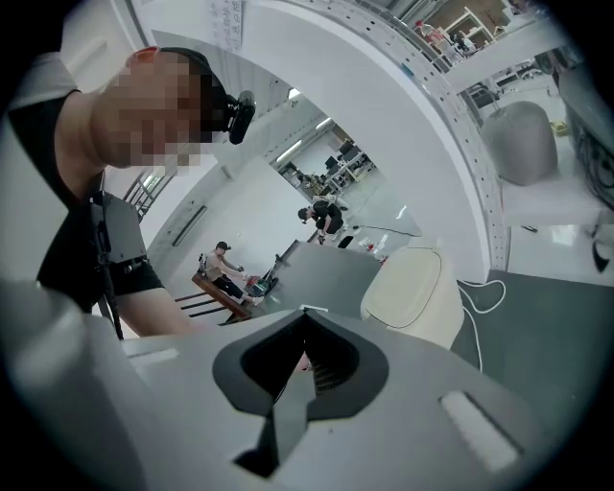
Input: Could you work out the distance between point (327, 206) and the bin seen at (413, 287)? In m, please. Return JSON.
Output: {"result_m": 2.31}
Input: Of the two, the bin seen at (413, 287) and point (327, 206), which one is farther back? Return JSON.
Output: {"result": "point (327, 206)"}
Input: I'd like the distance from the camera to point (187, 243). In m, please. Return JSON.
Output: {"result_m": 2.95}
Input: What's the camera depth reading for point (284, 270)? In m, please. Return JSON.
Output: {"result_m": 2.84}
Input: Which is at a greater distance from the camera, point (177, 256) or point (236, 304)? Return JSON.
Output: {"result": "point (177, 256)"}
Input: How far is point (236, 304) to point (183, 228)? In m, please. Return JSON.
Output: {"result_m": 2.08}
